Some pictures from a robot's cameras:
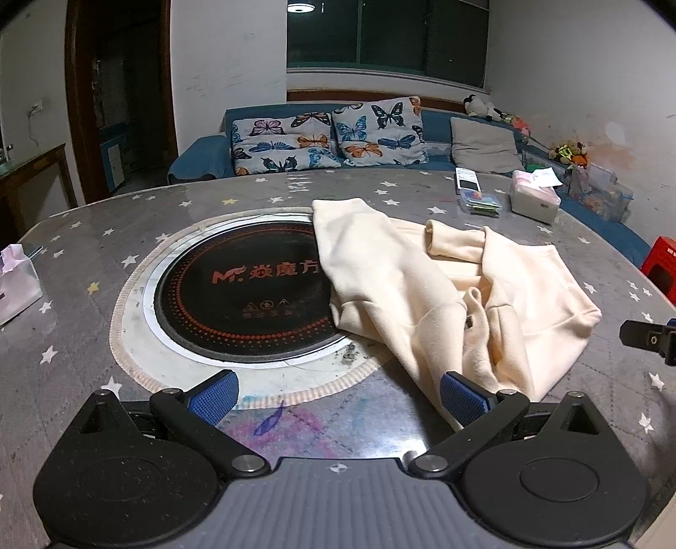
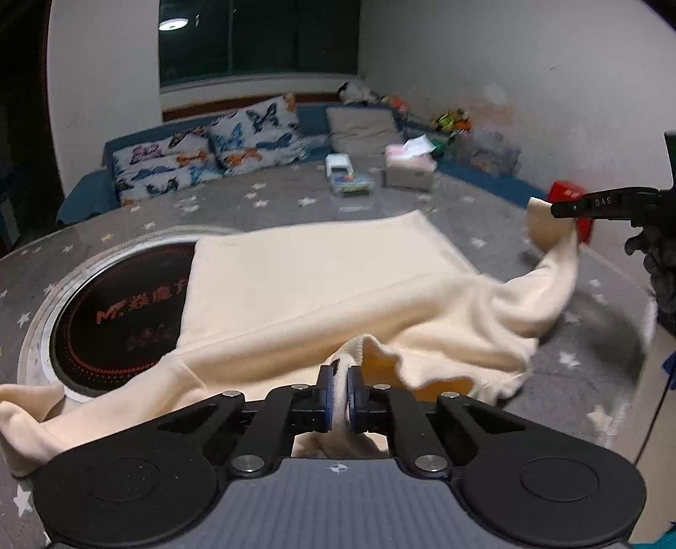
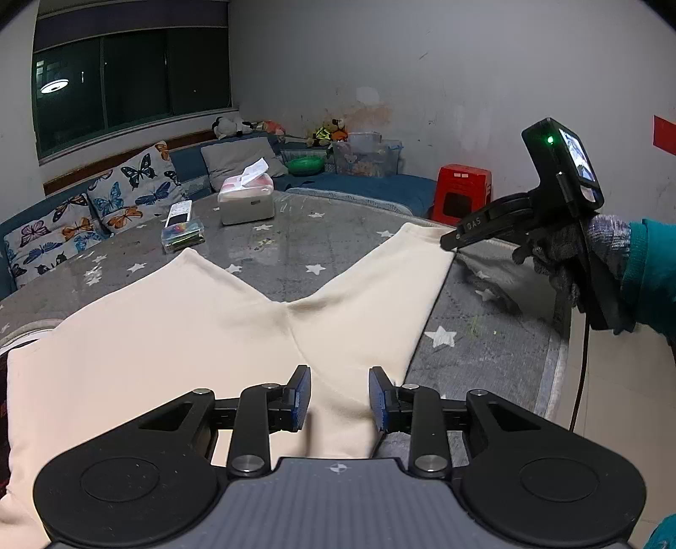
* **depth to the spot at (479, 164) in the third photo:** 1756 mm
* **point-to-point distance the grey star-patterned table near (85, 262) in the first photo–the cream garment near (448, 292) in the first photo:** 444 mm
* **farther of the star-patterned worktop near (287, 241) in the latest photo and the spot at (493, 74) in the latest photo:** the spot at (493, 74) in the latest photo
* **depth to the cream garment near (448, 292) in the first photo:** 215 mm
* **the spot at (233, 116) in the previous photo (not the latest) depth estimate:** 1665 mm
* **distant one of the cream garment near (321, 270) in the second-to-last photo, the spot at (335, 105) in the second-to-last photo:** the spot at (335, 105) in the second-to-last photo
